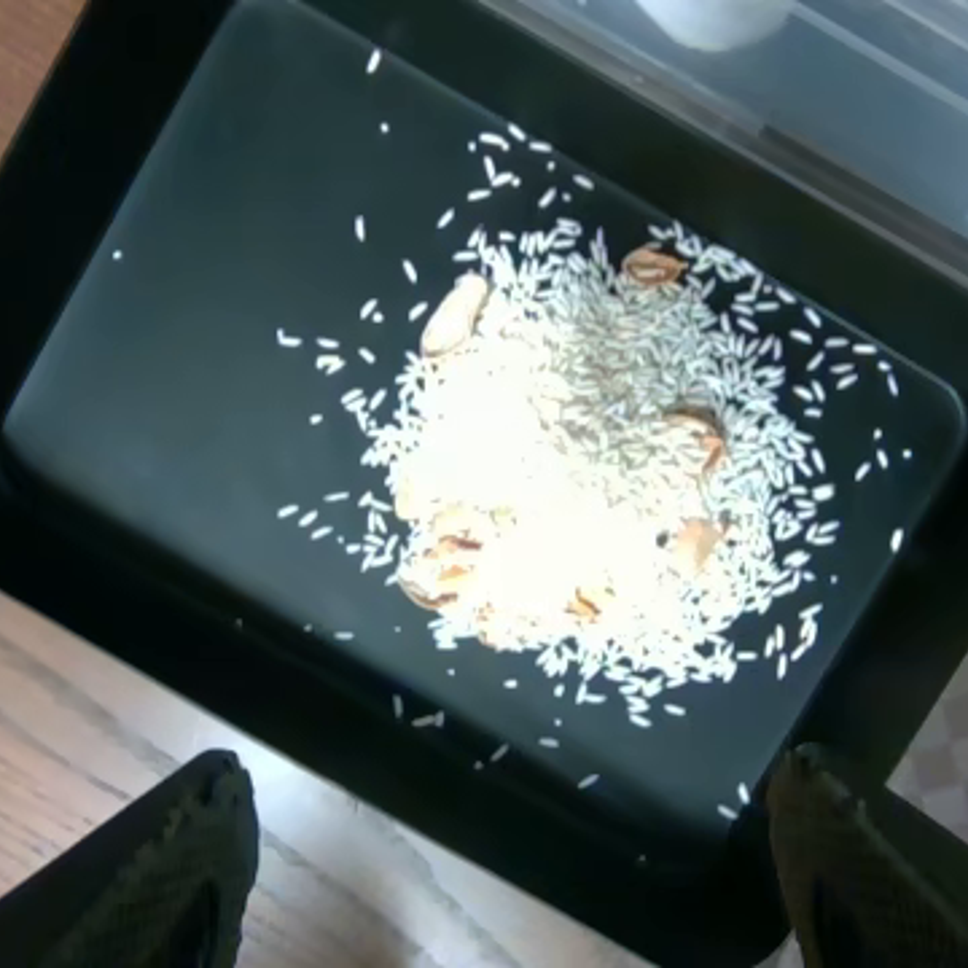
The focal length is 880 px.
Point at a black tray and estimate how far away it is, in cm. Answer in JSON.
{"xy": [84, 458], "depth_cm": 25.8}
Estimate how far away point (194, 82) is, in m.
0.251
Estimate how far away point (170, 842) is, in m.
0.080
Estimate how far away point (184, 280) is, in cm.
25.4
